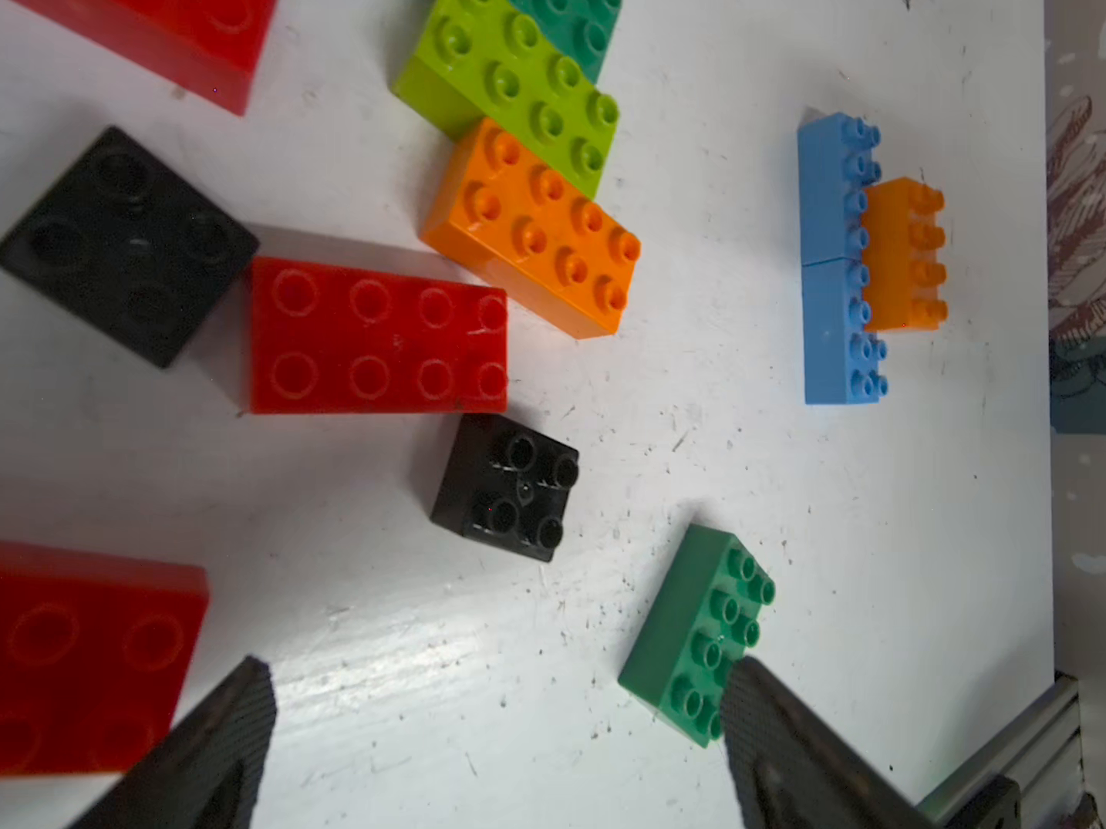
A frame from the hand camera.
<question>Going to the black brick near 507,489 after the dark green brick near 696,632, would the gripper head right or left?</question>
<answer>Left.</answer>
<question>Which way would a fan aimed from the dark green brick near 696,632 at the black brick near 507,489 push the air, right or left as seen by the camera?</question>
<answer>Left.</answer>
